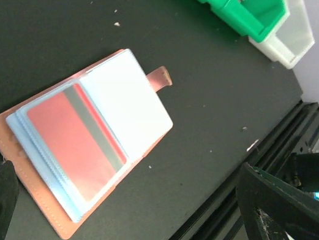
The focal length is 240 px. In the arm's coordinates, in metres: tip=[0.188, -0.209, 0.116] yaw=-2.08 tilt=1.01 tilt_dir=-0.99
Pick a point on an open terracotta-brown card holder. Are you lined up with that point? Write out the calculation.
Open terracotta-brown card holder: at (83, 148)
Going straight down, the gripper lands at: (45, 185)
Offset right in the picture ≈ 0.026 m
Offset up in the picture ≈ 0.029 m
Picture right, in the arm's axes = (cos(yaw), sin(yaw)) = (cos(-2.08), sin(-2.08)) = (-0.487, -0.873)
Picture up, in the arm's axes = (-sin(yaw), cos(yaw)) = (0.873, -0.487)
Move = offset right × picture right + offset up × picture up = 0.026 × (-0.487, -0.873) + 0.029 × (0.873, -0.487) = (0.013, -0.037) m
Goal = tip + move = (0.188, -0.209) + (0.013, -0.037) = (0.201, -0.246) m
Distance to move = √(0.013² + (-0.037)²) = 0.039 m
Lined up (within 0.02 m)? 0.039 ≥ 0.02, so no
